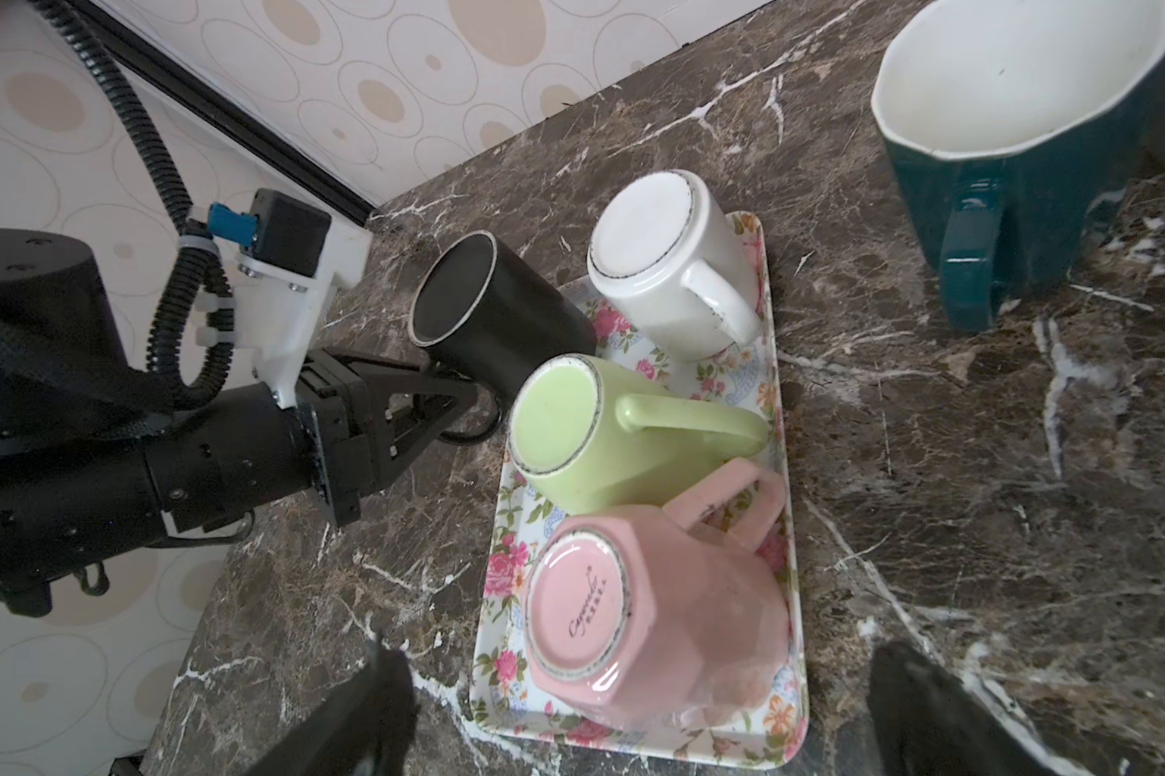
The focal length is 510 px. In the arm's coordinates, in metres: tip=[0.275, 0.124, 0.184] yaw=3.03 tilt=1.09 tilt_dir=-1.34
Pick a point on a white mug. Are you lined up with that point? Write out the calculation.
White mug: at (669, 262)
Where the gripper would land if lowered straight down: (863, 689)
Offset right in the picture ≈ -0.043 m
Offset up in the picture ≈ 0.182 m
Picture right, in the arm's axes = (cos(yaw), sin(yaw)) = (cos(3.03), sin(3.03)) = (-0.994, 0.111)
Picture up, in the arm's axes = (-sin(yaw), cos(yaw)) = (-0.111, -0.994)
Move = offset right × picture right + offset up × picture up = -0.043 × (-0.994, 0.111) + 0.182 × (-0.111, -0.994) = (0.023, -0.186) m
Goal = tip + move = (0.275, 0.124) + (0.023, -0.186) = (0.298, -0.062) m
Distance to move = √(0.023² + (-0.186)²) = 0.187 m
Lined up (within 0.02 m)? 0.187 ≥ 0.02, so no
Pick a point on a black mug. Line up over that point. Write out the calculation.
Black mug: at (491, 322)
Where the gripper would land if lowered straight down: (863, 689)
Offset right in the picture ≈ -0.155 m
Offset up in the picture ≈ 0.180 m
Picture right, in the arm's axes = (cos(yaw), sin(yaw)) = (cos(3.03), sin(3.03)) = (-0.994, 0.111)
Picture up, in the arm's axes = (-sin(yaw), cos(yaw)) = (-0.111, -0.994)
Move = offset right × picture right + offset up × picture up = -0.155 × (-0.994, 0.111) + 0.180 × (-0.111, -0.994) = (0.134, -0.196) m
Goal = tip + move = (0.275, 0.124) + (0.134, -0.196) = (0.409, -0.072) m
Distance to move = √(0.134² + (-0.196)²) = 0.237 m
Lined up before moving (within 0.02 m)? 0.237 ≥ 0.02, so no
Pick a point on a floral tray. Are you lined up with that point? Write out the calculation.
Floral tray: at (512, 706)
Where the gripper would land if lowered straight down: (863, 689)
Offset right in the picture ≈ -0.207 m
Offset up in the picture ≈ -0.008 m
Picture right, in the arm's axes = (cos(yaw), sin(yaw)) = (cos(3.03), sin(3.03)) = (-0.994, 0.111)
Picture up, in the arm's axes = (-sin(yaw), cos(yaw)) = (-0.111, -0.994)
Move = offset right × picture right + offset up × picture up = -0.207 × (-0.994, 0.111) + (-0.008) × (-0.111, -0.994) = (0.207, -0.015) m
Goal = tip + move = (0.275, 0.124) + (0.207, -0.015) = (0.482, 0.109) m
Distance to move = √(0.207² + (-0.015)²) = 0.208 m
Lined up (within 0.02 m)? 0.208 ≥ 0.02, so no
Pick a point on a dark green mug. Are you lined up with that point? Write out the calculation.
Dark green mug: at (1012, 95)
Where the gripper would land if lowered straight down: (863, 689)
Offset right in the picture ≈ 0.118 m
Offset up in the picture ≈ 0.207 m
Picture right, in the arm's axes = (cos(yaw), sin(yaw)) = (cos(3.03), sin(3.03)) = (-0.994, 0.111)
Picture up, in the arm's axes = (-sin(yaw), cos(yaw)) = (-0.111, -0.994)
Move = offset right × picture right + offset up × picture up = 0.118 × (-0.994, 0.111) + 0.207 × (-0.111, -0.994) = (-0.140, -0.193) m
Goal = tip + move = (0.275, 0.124) + (-0.140, -0.193) = (0.135, -0.069) m
Distance to move = √((-0.140)² + (-0.193)²) = 0.238 m
Lined up (within 0.02 m)? 0.238 ≥ 0.02, so no
